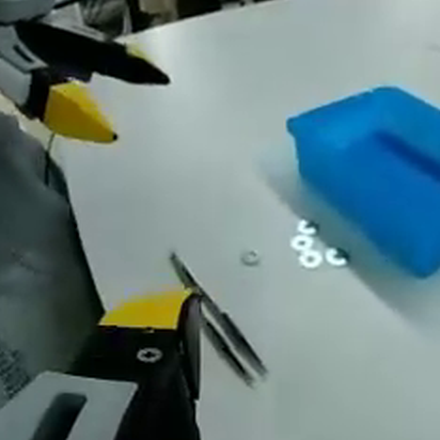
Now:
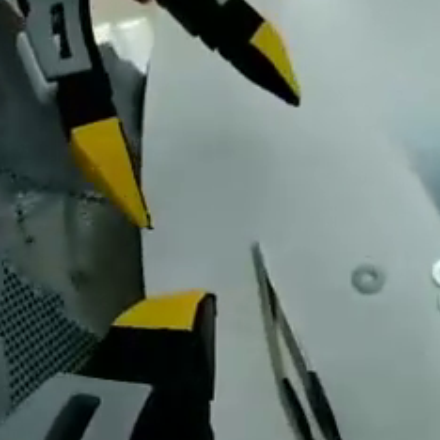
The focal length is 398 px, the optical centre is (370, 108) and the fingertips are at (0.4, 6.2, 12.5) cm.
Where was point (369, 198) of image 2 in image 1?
[241, 208]
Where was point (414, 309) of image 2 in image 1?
[284, 268]
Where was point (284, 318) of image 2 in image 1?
[200, 288]
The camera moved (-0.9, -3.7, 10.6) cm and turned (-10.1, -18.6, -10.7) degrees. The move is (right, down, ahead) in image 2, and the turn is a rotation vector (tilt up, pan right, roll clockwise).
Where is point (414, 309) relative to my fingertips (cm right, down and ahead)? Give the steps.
Same point in image 1: (284, 268)
Lens distortion: significant, but it mostly cancels in the depth
With the camera's turn undone = (284, 268) rotated by (10.1, 18.6, 10.7) degrees = (395, 183)
Parallax in y = 183 − 309 = -126 px
Pixels from centre = 183 − 108 = 75 px
Depth = (focal length × move down − pixels from centre × move ahead) ÷ parallax = (398 × (-3.7) − 75 × 10.6) ÷ (-126) = (-1472.6 − 795) ÷ (-126) = -2267.6 ÷ (-126) = 18.0 cm
Right of the camera ≈ 2.2 cm
Down from the camera ≈ 10.1 cm
Offset = (right, down, depth) − fingertips = (2.2, 10.1, 18.0) − (0.4, 6.2, 12.5) = (1.8, 3.9, 5.5) cm
Between the fingers? no
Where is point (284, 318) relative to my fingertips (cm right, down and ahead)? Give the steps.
Same point in image 1: (200, 288)
Lens distortion: significant, but it mostly cancels in the depth
With the camera's turn undone = (200, 288) rotated by (10.1, 18.6, 10.7) degrees = (323, 179)
Parallax in y = 179 − 318 = -139 px
Pixels from centre = 179 − 108 = 71 px
Depth = (focal length × move down − pixels from centre × move ahead) ÷ parallax = (398 × (-3.7) − 71 × 10.6) ÷ (-139) = (-1472.6 − 752.6) ÷ (-139) = -2225.2 ÷ (-139) = 16.0 cm
Right of the camera ≈ -3.9 cm
Down from the camera ≈ 9.5 cm
Offset = (right, down, depth) − fingertips = (-3.9, 9.5, 16.0) − (0.4, 6.2, 12.5) = (-4.3, 3.3, 3.5) cm
Between the fingers? no
